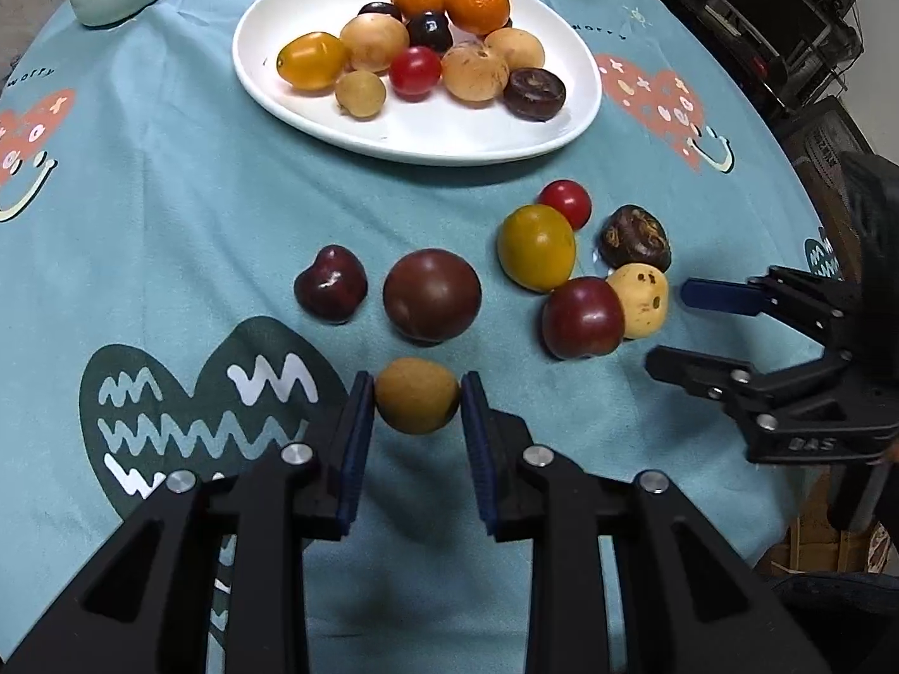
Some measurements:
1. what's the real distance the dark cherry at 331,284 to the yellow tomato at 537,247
Just about 9.1 cm.
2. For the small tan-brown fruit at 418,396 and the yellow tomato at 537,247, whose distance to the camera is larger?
Farther: the yellow tomato
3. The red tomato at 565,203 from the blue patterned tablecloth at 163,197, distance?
That's roughly 21.5 cm.
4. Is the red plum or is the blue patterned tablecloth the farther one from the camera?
That would be the blue patterned tablecloth.
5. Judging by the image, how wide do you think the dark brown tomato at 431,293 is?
4.0 cm
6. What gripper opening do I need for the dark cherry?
Approximately 2.7 cm.
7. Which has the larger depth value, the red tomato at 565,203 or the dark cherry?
The red tomato lies farther out.
